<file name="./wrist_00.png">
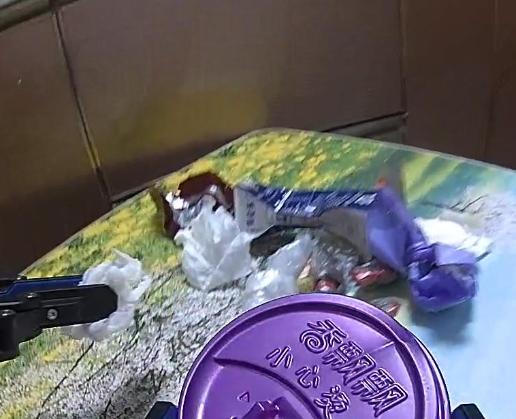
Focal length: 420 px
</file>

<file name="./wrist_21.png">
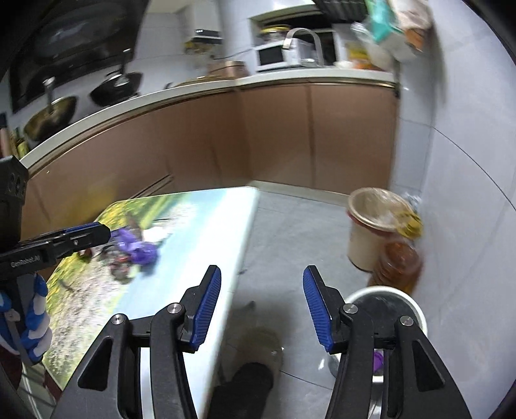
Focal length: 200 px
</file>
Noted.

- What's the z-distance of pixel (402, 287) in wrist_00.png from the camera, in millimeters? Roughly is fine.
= 291
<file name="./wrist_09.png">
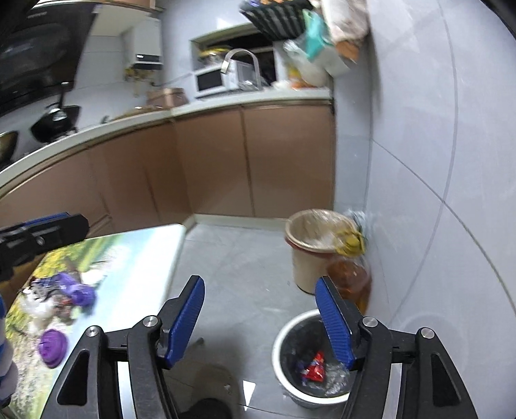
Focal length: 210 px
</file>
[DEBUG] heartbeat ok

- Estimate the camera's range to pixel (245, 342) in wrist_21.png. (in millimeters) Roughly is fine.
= 587
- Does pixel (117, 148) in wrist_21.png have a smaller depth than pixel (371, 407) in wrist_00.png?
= no
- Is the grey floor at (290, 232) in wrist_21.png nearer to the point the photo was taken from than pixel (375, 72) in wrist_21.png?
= no
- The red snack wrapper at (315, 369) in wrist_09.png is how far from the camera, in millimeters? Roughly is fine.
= 439
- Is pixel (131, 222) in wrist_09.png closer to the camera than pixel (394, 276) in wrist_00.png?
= no
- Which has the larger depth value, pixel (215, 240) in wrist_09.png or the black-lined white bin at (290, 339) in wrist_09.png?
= pixel (215, 240) in wrist_09.png
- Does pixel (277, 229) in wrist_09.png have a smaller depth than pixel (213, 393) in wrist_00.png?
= no
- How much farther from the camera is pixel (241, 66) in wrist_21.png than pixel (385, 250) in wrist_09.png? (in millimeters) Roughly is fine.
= 783
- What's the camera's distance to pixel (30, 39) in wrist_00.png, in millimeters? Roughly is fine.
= 471
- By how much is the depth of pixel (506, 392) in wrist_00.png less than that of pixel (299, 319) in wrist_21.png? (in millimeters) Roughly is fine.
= 453
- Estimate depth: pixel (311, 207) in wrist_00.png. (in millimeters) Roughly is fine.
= 331
